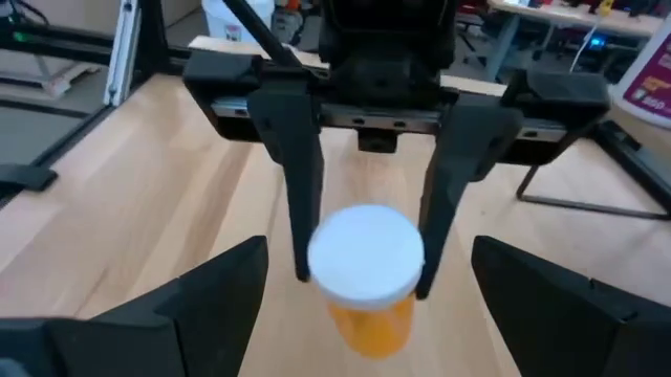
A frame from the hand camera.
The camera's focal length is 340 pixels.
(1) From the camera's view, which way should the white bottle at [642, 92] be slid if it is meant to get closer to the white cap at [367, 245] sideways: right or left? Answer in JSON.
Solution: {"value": "left"}
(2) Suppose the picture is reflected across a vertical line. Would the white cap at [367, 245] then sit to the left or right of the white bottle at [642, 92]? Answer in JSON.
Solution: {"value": "right"}
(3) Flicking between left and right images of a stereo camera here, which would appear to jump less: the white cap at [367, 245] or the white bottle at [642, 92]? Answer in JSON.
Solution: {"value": "the white bottle"}
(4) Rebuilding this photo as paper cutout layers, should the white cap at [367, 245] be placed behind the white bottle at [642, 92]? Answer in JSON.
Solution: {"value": "no"}
